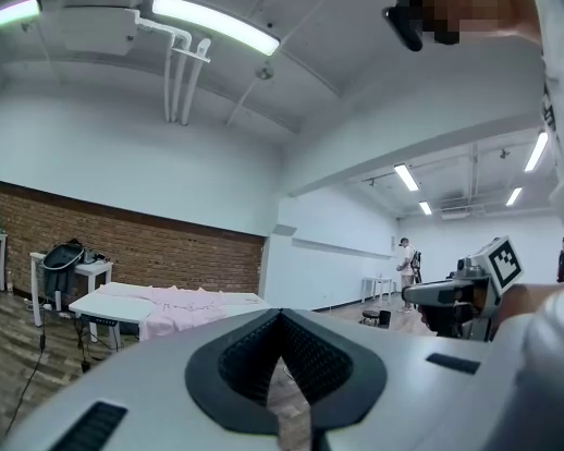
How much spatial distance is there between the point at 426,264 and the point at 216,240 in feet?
20.060

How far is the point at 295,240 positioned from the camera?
308.2cm

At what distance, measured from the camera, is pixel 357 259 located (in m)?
4.317

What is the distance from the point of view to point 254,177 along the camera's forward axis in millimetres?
2573

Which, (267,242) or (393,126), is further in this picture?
(267,242)

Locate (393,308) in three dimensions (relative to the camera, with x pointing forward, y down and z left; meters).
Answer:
(3.561, 2.165, -2.938)

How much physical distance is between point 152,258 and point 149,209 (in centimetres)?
62.3

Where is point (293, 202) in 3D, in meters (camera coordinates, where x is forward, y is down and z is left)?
(2.696, -0.388, -0.189)

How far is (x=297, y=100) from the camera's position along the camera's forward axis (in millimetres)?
2087

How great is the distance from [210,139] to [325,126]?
1.666m

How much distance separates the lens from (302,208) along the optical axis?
10.280ft

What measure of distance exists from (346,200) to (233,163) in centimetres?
290.8

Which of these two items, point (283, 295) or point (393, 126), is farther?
point (283, 295)

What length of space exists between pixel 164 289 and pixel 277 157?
264.3cm

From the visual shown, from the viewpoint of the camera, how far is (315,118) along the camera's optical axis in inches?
90.26

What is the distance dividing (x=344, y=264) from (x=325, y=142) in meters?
3.000

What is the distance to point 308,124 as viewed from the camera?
7.872 feet

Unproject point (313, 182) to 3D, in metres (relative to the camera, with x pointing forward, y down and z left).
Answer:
(2.174, -0.583, -0.419)

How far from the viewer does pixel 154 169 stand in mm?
1722

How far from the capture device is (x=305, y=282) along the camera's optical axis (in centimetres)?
316.6

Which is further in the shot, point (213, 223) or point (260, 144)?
point (260, 144)

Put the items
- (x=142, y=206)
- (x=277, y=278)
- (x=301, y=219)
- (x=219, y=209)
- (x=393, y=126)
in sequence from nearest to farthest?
1. (x=393, y=126)
2. (x=142, y=206)
3. (x=219, y=209)
4. (x=277, y=278)
5. (x=301, y=219)

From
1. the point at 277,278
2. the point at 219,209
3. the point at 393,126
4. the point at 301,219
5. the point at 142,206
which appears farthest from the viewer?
the point at 301,219
